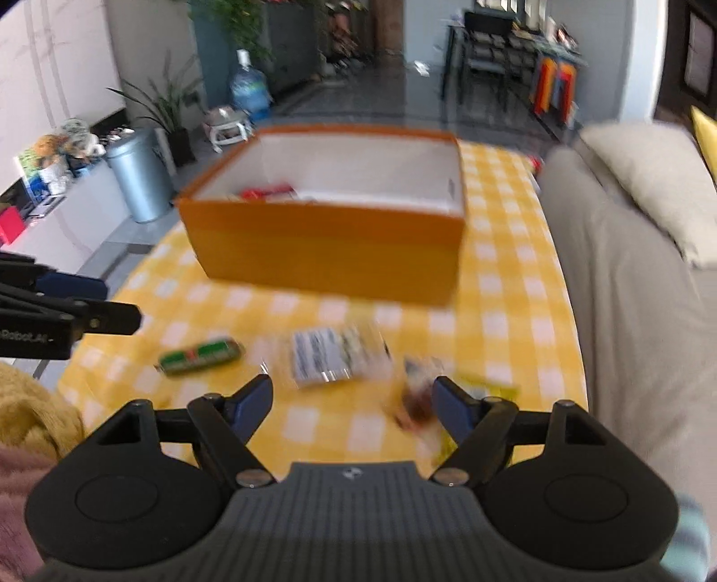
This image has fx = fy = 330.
220 millimetres — is the green sausage snack at column 200, row 356 closer than that to the camera?
No.

100 millimetres — is the brown snack at column 415, row 403 closer than that to the camera?
No.

500 millimetres — is the orange box at column 327, row 251 closer than that to the camera?
Yes.

1200 millimetres — is the surface at column 578, row 191 closer than that to the camera?
Yes.

1000 millimetres — is the surface at column 221, row 38 closer than that to the camera?
No.

